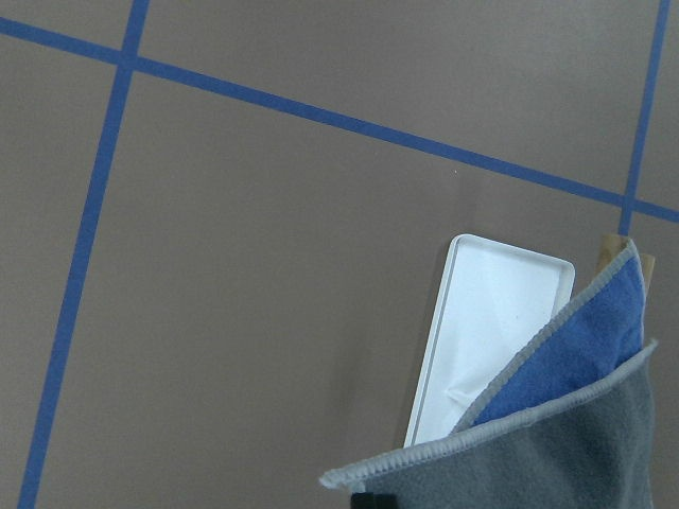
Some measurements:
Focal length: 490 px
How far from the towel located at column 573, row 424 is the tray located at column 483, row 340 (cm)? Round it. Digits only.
16

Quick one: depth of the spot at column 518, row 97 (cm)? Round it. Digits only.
39

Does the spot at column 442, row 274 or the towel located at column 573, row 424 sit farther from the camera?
spot at column 442, row 274

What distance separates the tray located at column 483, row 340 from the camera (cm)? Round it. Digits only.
38

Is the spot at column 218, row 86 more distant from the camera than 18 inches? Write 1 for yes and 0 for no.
0

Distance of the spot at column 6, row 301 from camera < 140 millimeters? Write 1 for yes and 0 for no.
0

